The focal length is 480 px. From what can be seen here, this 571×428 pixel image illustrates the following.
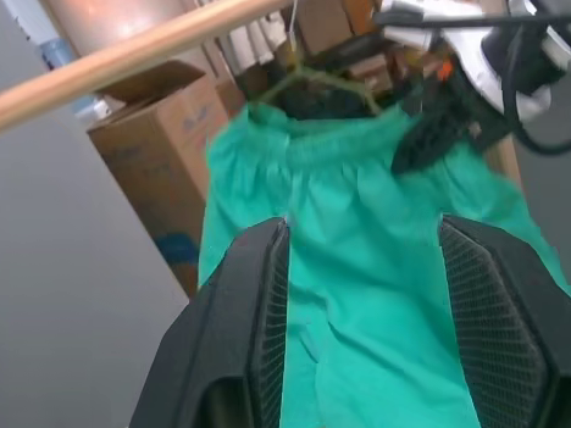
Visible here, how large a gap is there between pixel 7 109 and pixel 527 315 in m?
0.399

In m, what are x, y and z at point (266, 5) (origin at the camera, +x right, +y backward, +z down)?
(-0.015, -0.381, -0.168)

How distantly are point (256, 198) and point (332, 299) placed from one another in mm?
105

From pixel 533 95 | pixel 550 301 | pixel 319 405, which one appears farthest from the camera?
pixel 319 405

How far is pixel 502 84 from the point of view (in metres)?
0.253

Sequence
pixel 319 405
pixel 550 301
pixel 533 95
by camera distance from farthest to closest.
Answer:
pixel 319 405, pixel 533 95, pixel 550 301

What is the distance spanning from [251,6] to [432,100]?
17.3cm

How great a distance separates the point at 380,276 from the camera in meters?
0.387

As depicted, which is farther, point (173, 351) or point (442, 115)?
point (442, 115)

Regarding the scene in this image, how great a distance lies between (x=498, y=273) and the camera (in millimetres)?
72

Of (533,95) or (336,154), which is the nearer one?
(533,95)

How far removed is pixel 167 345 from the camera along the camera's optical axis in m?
0.069

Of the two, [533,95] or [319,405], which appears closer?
[533,95]

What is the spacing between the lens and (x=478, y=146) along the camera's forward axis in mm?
299

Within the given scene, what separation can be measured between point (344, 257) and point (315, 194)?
5.6 centimetres

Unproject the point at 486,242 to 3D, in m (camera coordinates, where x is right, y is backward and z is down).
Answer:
(0.034, -0.080, 0.005)

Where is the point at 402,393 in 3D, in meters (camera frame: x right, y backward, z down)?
(0.084, -0.346, 0.129)

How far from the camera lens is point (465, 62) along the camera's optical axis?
0.865 ft

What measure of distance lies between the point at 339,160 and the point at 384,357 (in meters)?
0.154

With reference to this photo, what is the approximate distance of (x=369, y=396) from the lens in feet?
1.157

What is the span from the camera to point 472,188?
0.321 meters

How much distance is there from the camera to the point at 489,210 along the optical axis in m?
0.320

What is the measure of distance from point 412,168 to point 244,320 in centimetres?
28.8
